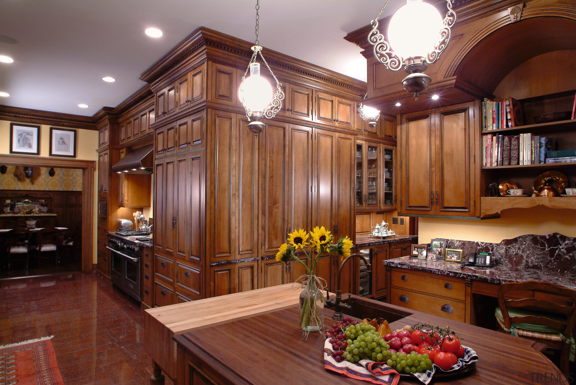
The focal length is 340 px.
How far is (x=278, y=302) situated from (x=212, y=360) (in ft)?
2.62

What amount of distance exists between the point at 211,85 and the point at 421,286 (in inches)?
111

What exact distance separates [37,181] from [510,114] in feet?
33.9

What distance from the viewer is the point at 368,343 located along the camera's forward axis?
1243mm

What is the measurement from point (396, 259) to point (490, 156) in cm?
132

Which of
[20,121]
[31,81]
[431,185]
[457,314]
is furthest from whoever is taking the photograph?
[20,121]

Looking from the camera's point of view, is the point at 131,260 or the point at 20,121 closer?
the point at 131,260

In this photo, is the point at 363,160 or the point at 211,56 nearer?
the point at 211,56

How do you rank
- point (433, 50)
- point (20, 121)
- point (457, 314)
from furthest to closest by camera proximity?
point (20, 121), point (457, 314), point (433, 50)

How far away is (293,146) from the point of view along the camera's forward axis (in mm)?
3963

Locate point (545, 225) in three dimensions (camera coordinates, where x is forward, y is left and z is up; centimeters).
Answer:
(294, -226, -29)

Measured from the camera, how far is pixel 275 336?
1.57 meters

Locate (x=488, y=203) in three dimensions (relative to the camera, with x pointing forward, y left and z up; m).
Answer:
(3.06, -1.83, -0.10)

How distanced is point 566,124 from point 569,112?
0.43ft

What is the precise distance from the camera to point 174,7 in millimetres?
2859

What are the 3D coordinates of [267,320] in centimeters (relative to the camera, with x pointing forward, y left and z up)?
(179, 11, -68)

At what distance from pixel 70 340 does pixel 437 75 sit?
4499 millimetres

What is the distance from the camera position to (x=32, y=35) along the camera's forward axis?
11.2 feet

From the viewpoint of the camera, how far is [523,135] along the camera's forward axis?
2867 millimetres

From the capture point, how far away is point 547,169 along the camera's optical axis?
9.55ft

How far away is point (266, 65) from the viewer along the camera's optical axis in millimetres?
3316

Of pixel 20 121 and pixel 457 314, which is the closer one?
pixel 457 314

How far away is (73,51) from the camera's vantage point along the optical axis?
12.4ft
